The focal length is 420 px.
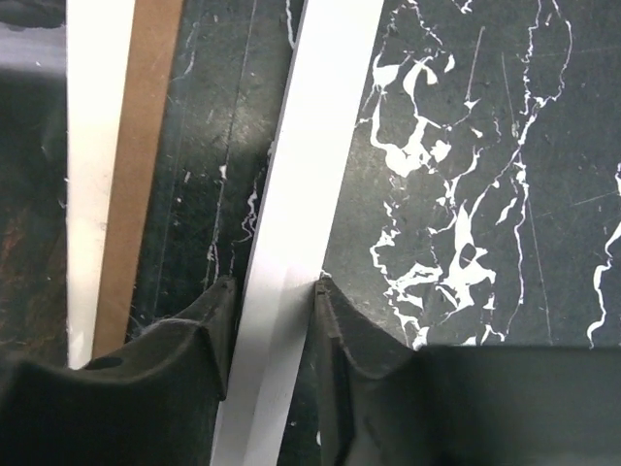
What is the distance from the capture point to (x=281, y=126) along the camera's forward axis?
5.61 inches

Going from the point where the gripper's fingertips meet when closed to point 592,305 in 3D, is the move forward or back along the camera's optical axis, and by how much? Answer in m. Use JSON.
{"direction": "forward", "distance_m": 0.027}

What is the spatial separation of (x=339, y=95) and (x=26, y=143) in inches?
4.06

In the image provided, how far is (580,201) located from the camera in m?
0.17

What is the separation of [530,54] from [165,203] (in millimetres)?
142

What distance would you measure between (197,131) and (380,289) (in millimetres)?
88

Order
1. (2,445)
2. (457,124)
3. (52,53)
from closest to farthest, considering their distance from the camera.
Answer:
1. (2,445)
2. (52,53)
3. (457,124)

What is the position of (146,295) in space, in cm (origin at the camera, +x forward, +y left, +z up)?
(14.7, 5.9, -2.2)

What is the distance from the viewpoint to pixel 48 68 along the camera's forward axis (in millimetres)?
130

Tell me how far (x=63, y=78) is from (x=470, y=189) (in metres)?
0.15

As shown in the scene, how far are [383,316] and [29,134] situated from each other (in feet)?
0.45

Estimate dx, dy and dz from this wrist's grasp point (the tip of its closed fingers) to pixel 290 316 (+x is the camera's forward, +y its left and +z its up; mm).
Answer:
(0, -6, -10)

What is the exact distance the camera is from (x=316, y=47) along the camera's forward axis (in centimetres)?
14.1

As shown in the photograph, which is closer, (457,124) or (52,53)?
(52,53)

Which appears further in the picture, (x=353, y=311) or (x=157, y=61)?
(x=157, y=61)

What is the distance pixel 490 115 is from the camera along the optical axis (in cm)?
15.7

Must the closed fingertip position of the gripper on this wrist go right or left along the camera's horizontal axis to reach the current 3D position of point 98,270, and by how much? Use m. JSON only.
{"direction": "left", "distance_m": 0.060}

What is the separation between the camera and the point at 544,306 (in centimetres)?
17.2

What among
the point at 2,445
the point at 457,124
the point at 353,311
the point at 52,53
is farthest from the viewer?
the point at 457,124

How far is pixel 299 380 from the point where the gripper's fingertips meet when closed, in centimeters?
4.0

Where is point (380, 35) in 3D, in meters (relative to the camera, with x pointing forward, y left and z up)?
(0.147, -0.024, 0.069)

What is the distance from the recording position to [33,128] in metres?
0.13

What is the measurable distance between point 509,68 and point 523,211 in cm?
5.3

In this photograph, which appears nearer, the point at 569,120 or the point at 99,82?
the point at 99,82

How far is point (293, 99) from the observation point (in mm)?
141

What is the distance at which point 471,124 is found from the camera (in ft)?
0.51

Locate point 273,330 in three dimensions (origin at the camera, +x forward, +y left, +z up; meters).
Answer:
(0.147, 0.013, -0.034)
